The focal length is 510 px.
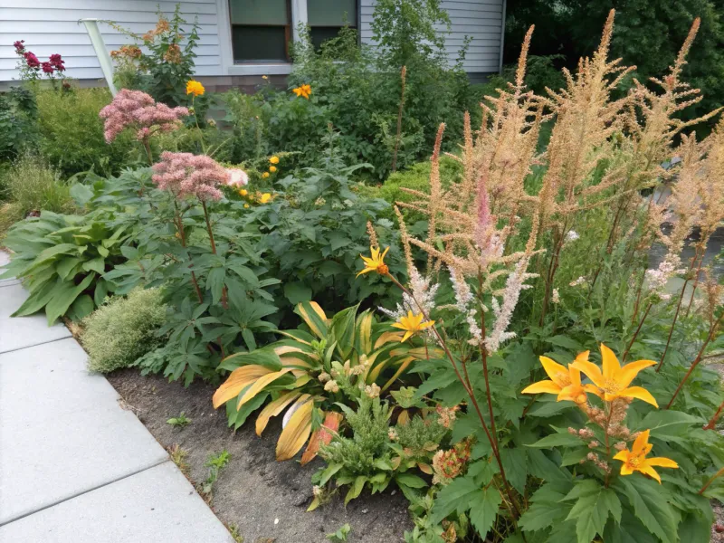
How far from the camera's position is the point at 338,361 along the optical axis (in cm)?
258

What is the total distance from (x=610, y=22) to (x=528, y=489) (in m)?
1.66

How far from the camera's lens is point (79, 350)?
3326 mm

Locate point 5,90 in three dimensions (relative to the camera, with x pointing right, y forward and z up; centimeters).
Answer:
(-487, 699, 248)

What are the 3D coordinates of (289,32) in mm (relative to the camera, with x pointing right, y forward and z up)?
(-1243, 8727, 4085)

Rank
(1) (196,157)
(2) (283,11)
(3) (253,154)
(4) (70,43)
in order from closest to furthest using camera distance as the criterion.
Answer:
(1) (196,157)
(3) (253,154)
(4) (70,43)
(2) (283,11)

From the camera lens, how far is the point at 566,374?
1197mm

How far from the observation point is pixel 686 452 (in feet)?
4.95

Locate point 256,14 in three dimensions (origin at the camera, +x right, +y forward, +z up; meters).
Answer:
(-1.74, 8.45, 4.24)

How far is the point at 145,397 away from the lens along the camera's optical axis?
2.88m

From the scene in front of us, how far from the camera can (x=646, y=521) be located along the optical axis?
1.17 metres

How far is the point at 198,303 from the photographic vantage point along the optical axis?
8.94 feet

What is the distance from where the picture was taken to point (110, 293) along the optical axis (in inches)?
151

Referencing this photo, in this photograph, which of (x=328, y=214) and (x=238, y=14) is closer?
(x=328, y=214)

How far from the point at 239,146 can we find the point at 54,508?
15.5 ft

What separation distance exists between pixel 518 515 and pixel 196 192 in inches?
71.8

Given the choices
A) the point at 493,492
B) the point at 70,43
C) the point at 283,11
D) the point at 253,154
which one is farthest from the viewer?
the point at 283,11

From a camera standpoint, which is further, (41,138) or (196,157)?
(41,138)

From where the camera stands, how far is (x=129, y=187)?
279 centimetres

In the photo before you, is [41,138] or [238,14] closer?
[41,138]

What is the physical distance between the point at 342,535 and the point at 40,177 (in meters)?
5.17

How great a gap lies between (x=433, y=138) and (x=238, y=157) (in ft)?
8.56

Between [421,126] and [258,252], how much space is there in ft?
14.3
